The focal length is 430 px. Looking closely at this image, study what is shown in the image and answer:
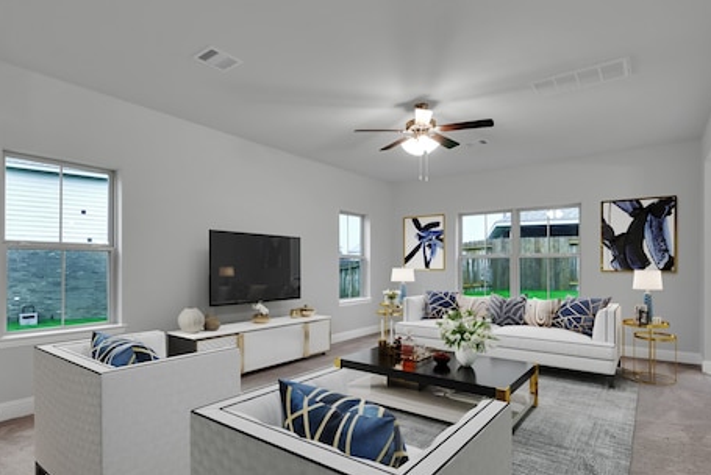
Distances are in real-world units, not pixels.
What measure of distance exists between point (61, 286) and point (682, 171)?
7070 mm

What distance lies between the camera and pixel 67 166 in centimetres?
362

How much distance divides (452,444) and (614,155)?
20.4ft

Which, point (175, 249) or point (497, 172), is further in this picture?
point (497, 172)

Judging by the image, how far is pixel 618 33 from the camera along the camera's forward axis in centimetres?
311

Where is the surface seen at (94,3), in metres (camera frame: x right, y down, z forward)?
(-1.58, -1.40, 2.55)

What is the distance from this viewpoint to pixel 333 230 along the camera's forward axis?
6.57 m

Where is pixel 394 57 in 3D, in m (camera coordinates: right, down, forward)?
(0.27, -1.31, 3.28)

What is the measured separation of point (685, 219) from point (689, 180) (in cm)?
48

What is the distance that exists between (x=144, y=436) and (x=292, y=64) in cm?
276

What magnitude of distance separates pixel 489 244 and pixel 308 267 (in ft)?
10.1

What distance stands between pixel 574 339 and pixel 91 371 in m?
4.49

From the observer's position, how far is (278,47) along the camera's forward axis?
3119mm

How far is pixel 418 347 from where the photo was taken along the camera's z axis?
384 centimetres

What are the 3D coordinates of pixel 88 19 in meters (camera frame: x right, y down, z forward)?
(-1.72, -1.39, 2.70)

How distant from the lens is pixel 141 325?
3973 millimetres

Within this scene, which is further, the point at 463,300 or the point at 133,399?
the point at 463,300

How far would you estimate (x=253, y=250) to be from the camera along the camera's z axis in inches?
198

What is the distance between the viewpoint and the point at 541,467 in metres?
2.57

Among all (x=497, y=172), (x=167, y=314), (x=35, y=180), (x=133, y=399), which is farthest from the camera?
(x=497, y=172)

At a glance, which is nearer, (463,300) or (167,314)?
(167,314)

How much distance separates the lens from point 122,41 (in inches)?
117

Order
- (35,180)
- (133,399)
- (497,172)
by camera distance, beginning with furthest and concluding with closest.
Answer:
1. (497,172)
2. (35,180)
3. (133,399)
